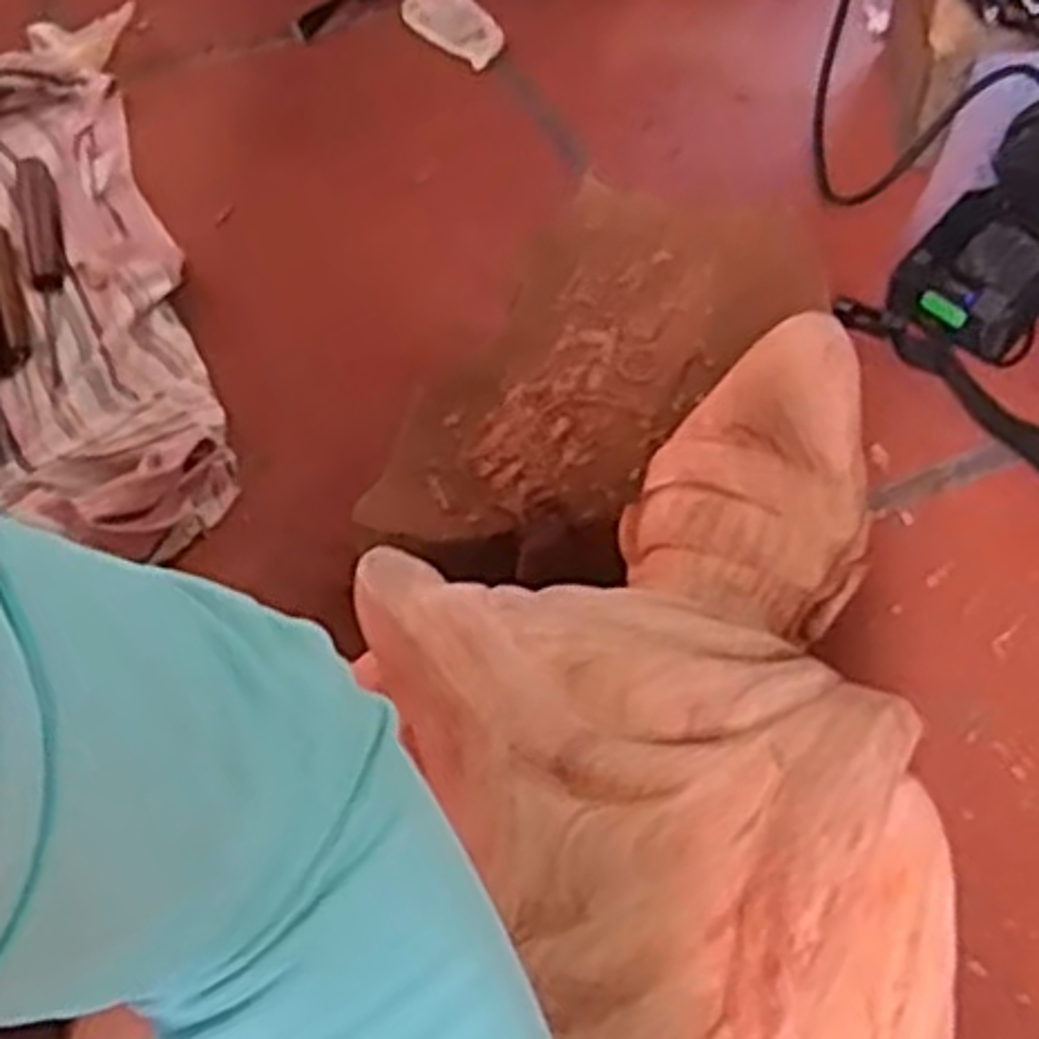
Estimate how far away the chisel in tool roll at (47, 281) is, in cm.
78.4
